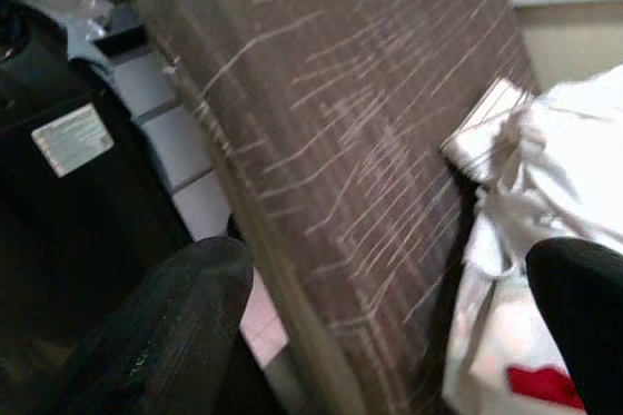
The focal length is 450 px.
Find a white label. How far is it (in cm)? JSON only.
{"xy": [72, 137], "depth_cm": 43.6}
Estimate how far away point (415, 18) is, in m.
0.379
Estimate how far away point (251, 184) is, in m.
0.287
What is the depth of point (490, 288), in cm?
33.5
